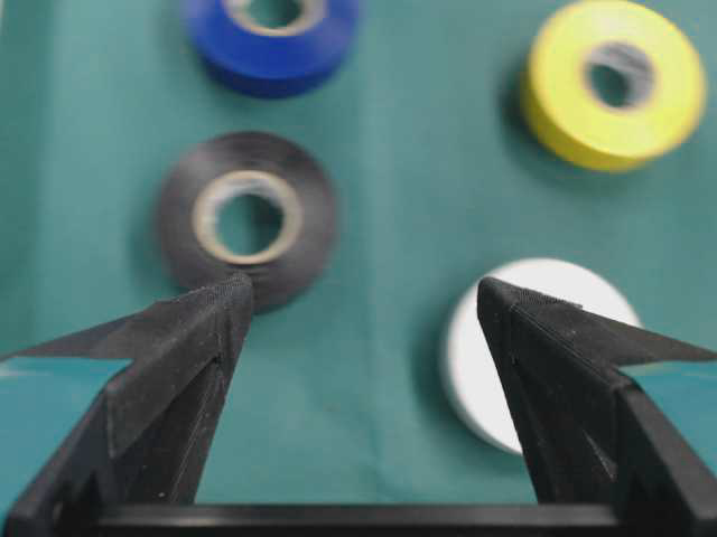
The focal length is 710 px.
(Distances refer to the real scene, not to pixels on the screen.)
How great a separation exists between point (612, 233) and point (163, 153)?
0.19 metres

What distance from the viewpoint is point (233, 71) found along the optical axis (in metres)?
0.29

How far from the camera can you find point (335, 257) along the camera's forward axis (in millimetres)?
290

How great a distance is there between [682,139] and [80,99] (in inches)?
10.50

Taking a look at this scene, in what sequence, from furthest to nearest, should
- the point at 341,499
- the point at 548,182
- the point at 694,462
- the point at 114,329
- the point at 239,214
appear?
the point at 548,182
the point at 239,214
the point at 341,499
the point at 114,329
the point at 694,462

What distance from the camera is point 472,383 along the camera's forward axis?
26.6 cm

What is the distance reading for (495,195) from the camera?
30.7 centimetres

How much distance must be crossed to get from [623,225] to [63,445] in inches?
10.86

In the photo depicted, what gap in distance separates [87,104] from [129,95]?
0.02 m

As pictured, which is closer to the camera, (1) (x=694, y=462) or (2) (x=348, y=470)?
(1) (x=694, y=462)

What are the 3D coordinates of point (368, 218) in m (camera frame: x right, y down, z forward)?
(0.009, -0.019, 0.297)

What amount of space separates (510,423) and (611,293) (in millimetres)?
67

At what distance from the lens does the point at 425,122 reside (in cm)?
31.1

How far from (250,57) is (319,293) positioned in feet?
0.33

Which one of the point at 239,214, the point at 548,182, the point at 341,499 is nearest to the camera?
the point at 341,499

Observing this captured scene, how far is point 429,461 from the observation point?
0.28m

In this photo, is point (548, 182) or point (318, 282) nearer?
point (318, 282)

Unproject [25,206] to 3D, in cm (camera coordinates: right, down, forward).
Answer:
(-12.5, -2.2, 27.7)

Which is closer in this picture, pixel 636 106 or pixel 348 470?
pixel 348 470

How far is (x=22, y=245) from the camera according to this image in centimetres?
27.3

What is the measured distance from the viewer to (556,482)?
12.4 cm

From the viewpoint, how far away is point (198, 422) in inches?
5.26

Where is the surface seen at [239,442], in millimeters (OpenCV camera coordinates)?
(-40, 67, 267)
